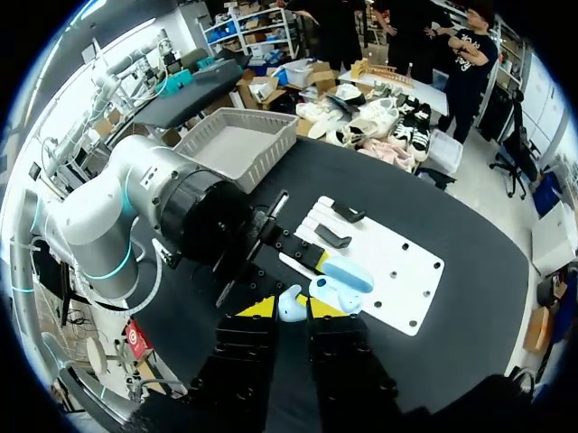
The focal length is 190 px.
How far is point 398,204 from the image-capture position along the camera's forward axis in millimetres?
369

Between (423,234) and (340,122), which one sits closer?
(423,234)

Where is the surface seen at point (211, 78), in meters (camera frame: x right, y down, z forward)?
(-0.574, -1.047, 0.956)

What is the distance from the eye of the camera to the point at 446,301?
10.26 inches

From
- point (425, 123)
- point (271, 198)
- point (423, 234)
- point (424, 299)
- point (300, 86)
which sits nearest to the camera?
point (424, 299)

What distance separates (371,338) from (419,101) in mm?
1343

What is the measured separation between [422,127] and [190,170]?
3.248 ft

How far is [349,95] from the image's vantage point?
0.791 m

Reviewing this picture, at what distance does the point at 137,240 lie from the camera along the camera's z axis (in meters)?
0.451

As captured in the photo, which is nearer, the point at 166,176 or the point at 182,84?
the point at 166,176

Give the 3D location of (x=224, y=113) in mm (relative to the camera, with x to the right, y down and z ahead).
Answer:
(-244, -404, 561)

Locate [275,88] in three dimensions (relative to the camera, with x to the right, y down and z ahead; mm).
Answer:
(-178, -1364, 1521)

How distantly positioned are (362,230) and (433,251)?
0.533ft

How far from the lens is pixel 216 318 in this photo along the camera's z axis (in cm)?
32.3

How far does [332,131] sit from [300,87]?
1260 millimetres

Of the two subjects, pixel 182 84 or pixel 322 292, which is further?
pixel 182 84

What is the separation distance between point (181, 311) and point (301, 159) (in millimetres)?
466

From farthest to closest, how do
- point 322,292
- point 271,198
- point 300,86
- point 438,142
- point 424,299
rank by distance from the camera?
point 300,86, point 438,142, point 271,198, point 424,299, point 322,292

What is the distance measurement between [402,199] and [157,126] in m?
1.407

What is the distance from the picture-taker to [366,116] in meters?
0.759

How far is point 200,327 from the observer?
1.042 ft

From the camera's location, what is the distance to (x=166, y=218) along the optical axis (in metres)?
0.112

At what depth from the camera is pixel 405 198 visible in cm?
37.3
